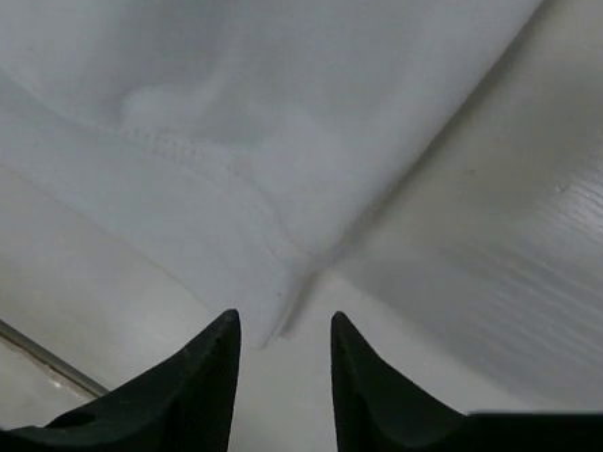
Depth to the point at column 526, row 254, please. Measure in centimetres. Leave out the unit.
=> 14.7
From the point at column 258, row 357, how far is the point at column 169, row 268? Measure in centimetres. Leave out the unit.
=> 5.6
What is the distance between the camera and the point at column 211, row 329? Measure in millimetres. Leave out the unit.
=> 127
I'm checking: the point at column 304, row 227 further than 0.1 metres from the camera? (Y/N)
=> Y
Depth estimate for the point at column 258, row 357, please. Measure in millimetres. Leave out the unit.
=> 236
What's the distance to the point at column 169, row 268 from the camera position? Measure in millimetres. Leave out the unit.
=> 226
